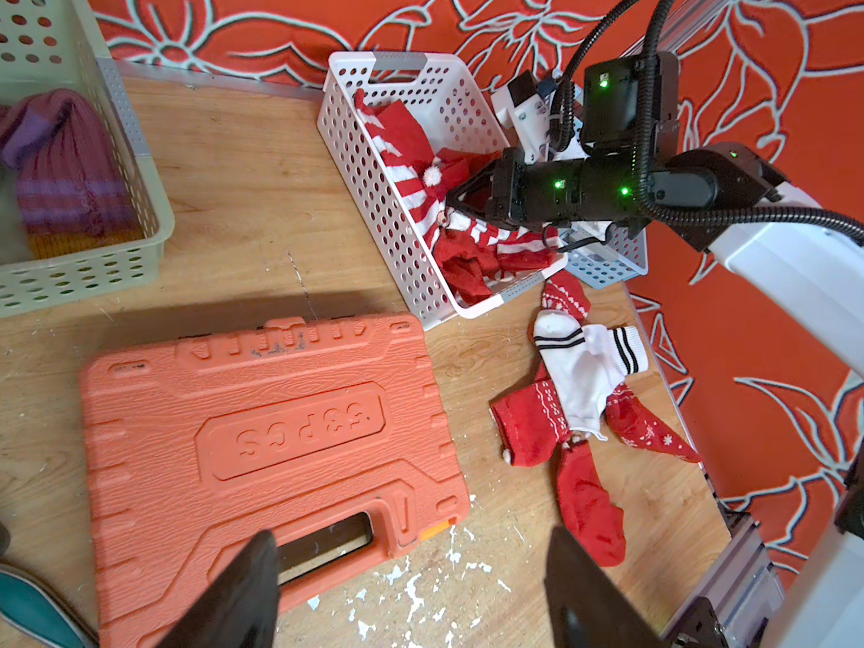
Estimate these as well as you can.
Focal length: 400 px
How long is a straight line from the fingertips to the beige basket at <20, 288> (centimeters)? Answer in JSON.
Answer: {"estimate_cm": 30.7}
